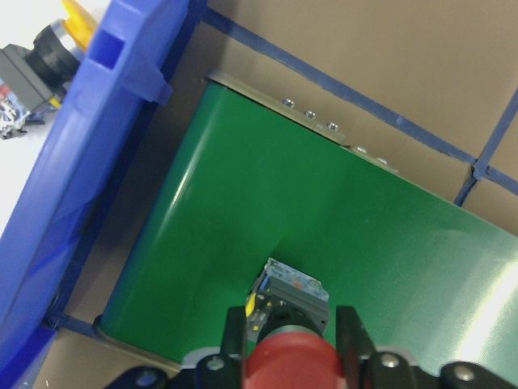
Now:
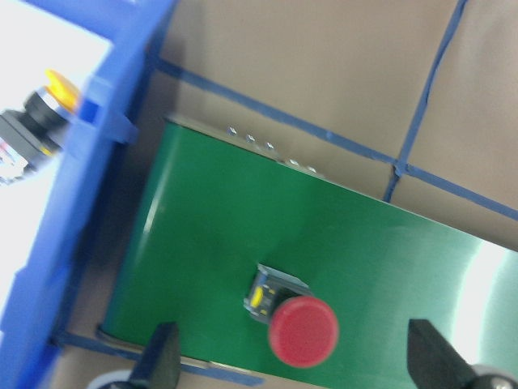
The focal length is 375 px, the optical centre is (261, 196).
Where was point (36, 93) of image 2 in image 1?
[49, 28]
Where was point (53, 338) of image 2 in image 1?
[48, 319]
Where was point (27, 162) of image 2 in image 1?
[29, 113]
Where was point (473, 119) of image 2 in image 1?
out of view
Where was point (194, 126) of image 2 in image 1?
[243, 89]
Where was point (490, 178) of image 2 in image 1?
out of view
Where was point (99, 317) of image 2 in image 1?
[105, 304]
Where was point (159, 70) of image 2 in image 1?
[206, 22]
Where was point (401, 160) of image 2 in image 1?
[482, 161]
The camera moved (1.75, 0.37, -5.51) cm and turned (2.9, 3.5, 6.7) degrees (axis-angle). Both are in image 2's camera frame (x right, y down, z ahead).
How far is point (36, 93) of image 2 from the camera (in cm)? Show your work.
Same point in image 1: (49, 28)
Lens distortion: small
With the camera's turn undone = (49, 28) rotated by (-2.9, -3.5, -6.7) degrees = (5, 72)
Disparity in x = 5 - 36 = -31 px
Pixels from centre = 5 - 261 = -256 px
Depth = (focal length * move right - pixels from centre * move ahead) / disparity = (375 * 1.75 - (-256) * (-5.51)) / (-31) = (656.25 - 1410.56) / (-31) = -754.31 / (-31) = 24.3 cm
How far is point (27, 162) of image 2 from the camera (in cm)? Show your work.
Same point in image 1: (29, 113)
Lens distortion: small
With the camera's turn undone = (29, 113) rotated by (-2.9, -3.5, -6.7) degrees = (-9, 159)
Disparity in x = -9 - 27 = -36 px
Pixels from centre = -9 - 261 = -270 px
Depth = (focal length * move right - pixels from centre * move ahead) / disparity = (375 * 1.75 - (-270) * (-5.51)) / (-36) = (656.25 - 1487.7) / (-36) = -831.45 / (-36) = 23.1 cm
